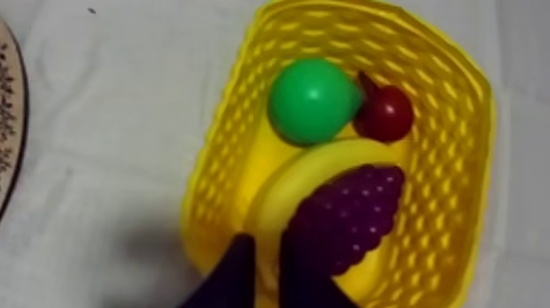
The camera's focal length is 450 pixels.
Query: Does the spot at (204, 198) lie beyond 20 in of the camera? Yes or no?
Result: No.
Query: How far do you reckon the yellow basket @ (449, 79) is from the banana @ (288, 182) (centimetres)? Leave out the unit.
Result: 14.4
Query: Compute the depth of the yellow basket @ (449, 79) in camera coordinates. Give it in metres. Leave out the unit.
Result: 0.320
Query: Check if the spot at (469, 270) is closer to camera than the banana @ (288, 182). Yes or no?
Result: Yes.
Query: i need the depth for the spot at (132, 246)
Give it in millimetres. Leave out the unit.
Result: 321
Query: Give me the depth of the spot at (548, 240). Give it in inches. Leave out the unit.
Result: 14.9
